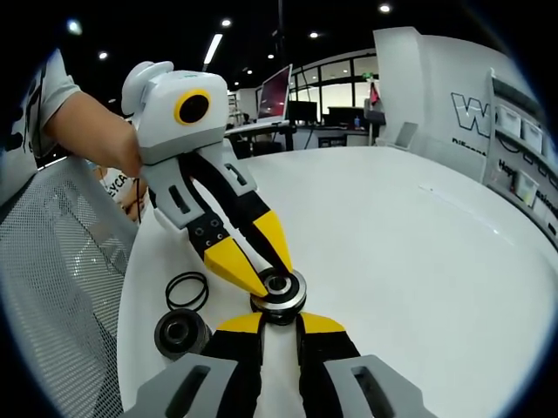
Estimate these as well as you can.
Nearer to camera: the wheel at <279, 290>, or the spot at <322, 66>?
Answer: The wheel at <279, 290>.
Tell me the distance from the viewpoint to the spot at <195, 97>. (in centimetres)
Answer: 8.1 centimetres.
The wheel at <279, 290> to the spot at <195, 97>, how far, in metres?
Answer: 0.137 metres.
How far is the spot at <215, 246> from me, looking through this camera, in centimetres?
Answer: 11.2 centimetres.
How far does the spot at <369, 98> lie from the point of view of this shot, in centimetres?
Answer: 185.8 centimetres.
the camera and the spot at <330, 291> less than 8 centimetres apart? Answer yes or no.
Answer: No.
